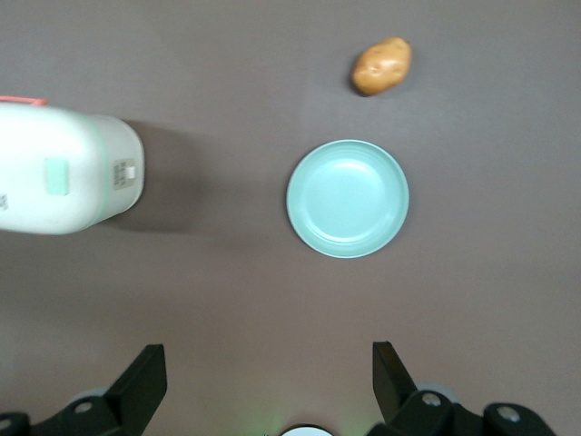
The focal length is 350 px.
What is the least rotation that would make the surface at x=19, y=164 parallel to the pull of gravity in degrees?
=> 88 deg
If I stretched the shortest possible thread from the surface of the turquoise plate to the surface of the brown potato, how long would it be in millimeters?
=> 69 mm
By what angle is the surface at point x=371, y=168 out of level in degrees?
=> 6 deg
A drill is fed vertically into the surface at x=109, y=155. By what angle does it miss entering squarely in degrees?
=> 88 deg
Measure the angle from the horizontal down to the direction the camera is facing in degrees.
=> 78 deg
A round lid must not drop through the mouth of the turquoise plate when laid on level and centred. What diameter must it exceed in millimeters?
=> 181 mm
